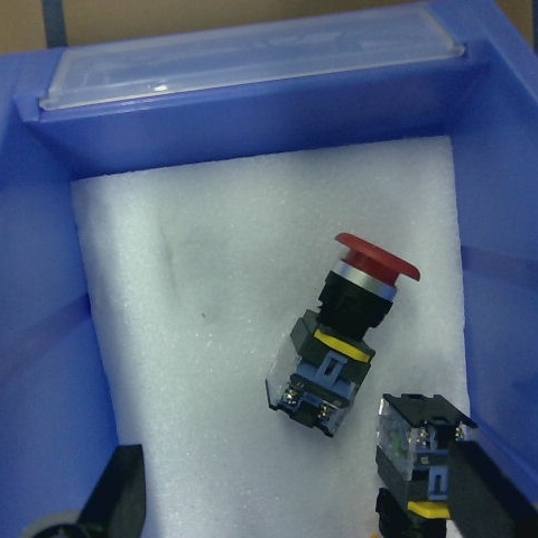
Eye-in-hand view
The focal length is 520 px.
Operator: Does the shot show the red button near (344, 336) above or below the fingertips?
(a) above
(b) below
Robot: a
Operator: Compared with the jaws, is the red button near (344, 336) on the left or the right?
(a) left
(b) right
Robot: b
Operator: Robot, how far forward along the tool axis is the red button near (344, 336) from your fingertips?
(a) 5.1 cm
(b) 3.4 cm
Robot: a
